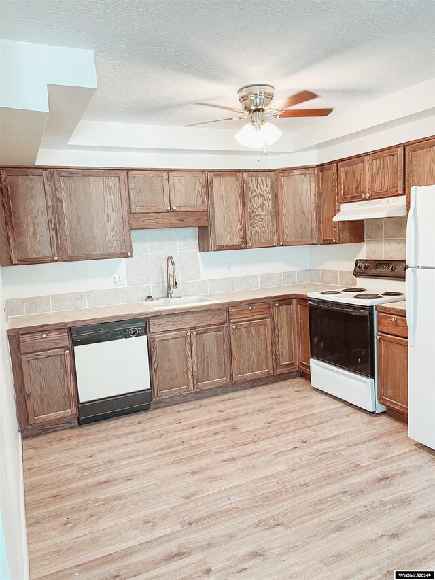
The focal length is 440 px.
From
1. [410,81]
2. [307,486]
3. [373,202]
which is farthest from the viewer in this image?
[373,202]

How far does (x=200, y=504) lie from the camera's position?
2.55 meters

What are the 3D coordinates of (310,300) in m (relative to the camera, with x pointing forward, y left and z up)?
(4.23, -0.90, -0.10)

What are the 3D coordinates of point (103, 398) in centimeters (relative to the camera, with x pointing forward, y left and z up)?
(376, 98, -93)

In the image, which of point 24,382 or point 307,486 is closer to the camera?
point 307,486

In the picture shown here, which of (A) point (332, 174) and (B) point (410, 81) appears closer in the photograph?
(B) point (410, 81)

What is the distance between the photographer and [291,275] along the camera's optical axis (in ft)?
17.0

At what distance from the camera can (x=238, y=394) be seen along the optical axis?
4.27m

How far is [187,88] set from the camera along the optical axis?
2.96 metres

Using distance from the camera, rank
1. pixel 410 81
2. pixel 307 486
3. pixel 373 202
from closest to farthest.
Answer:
pixel 307 486
pixel 410 81
pixel 373 202

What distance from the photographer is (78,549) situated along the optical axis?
224cm

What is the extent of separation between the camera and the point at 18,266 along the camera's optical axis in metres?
3.88

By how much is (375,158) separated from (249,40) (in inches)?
75.1

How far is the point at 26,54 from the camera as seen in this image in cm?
213

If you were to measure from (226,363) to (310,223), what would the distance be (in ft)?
5.59

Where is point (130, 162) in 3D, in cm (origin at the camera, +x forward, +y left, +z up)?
(406, 81, 119)

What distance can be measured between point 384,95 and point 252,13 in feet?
5.91

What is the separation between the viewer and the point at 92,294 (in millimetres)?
4172

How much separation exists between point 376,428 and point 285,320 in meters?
1.46

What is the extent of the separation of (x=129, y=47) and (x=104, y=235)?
1.87m

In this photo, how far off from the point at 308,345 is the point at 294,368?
341 millimetres

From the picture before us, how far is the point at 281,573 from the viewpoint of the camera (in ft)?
6.52

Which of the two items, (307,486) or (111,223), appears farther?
(111,223)
